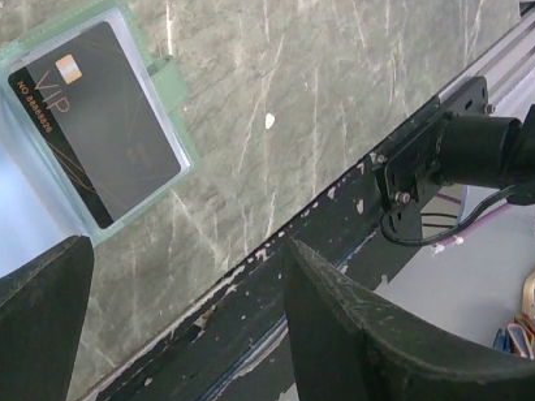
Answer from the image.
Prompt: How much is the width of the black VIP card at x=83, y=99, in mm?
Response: Looks like 53 mm.

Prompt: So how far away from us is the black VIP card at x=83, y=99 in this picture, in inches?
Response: About 9.2 in from the camera.

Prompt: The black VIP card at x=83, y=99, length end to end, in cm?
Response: Maybe 8.4 cm.

